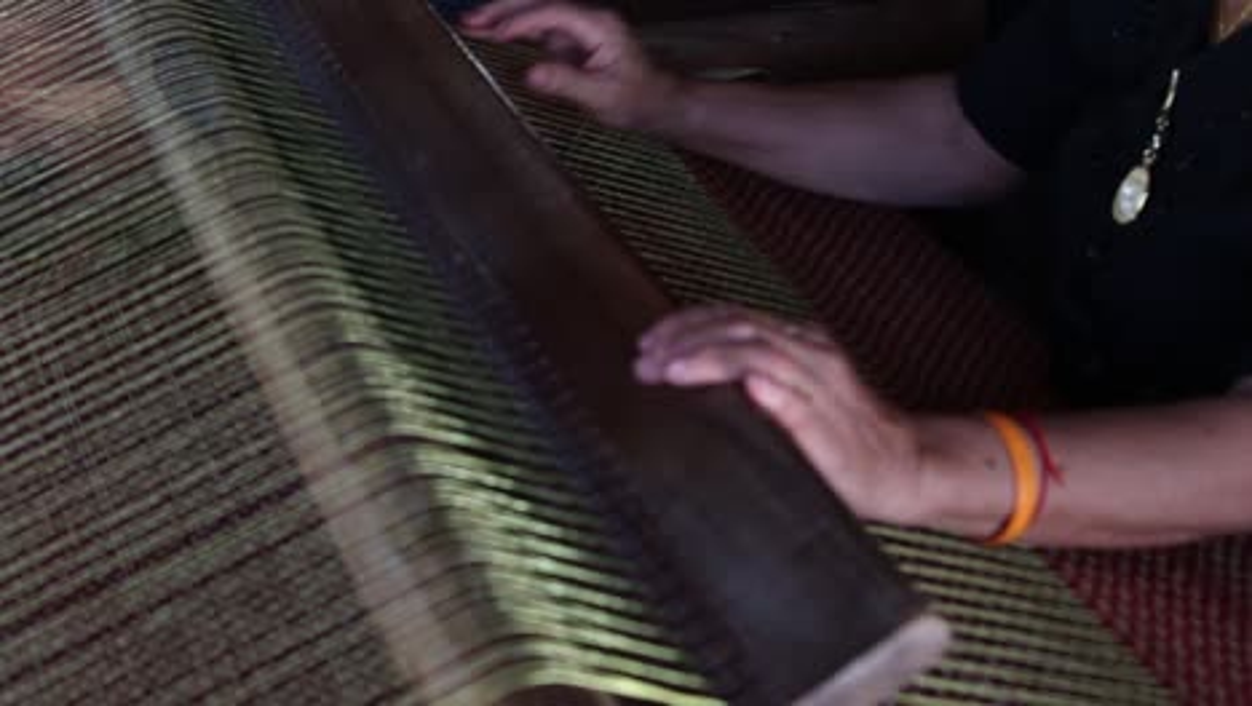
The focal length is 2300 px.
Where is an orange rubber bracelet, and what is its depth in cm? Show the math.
Position in the image: (1020, 480)
Opposite edges: (1007, 415), (1020, 536)
Size in pixels = sqrt((1020 - 1007)^2 + (536 - 415)^2) = 122 px
Physical size: about 6.0 cm
Depth = focal length * physical size / size in pixels = 2300 * 6.0 / 122 = 113.1 cm
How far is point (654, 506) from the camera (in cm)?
97.3
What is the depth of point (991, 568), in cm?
117.4
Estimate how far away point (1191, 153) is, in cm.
131.5
